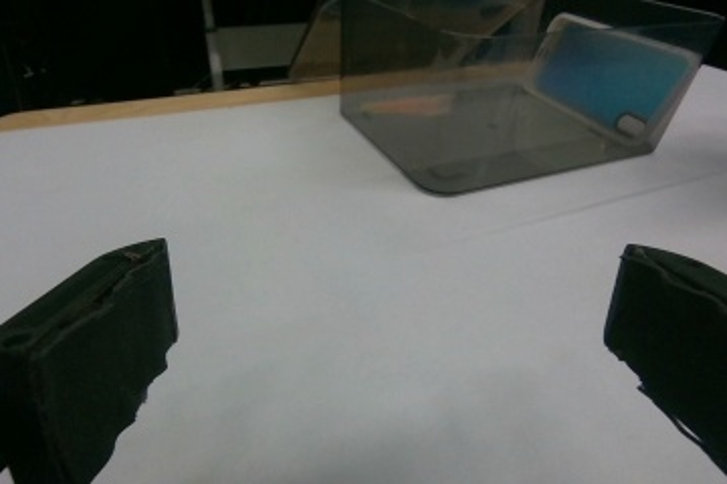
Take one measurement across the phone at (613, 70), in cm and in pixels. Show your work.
Real span ≈ 6.2 cm
Edges: (594, 127), (626, 32)
Apparent span = √((626 − 594)² + (127 − 32)²) = 100 px
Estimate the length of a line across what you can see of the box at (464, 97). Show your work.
Real span ≈ 25.6 cm
Edges: (342, 97), (681, 97)
Apparent span = 681 − 342 = 339 px
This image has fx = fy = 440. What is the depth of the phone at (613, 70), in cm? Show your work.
Distance from the camera = focal length × real span ÷ apparent span = 440 × 6.2 ÷ 100 = 27.3 cm
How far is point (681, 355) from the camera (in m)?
0.074
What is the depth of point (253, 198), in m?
0.278
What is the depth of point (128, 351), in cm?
7.1
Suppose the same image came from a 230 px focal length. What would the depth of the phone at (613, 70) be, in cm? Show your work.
Distance from the camera = focal length × real span ÷ apparent span = 230 × 6.2 ÷ 100 = 14.3 cm
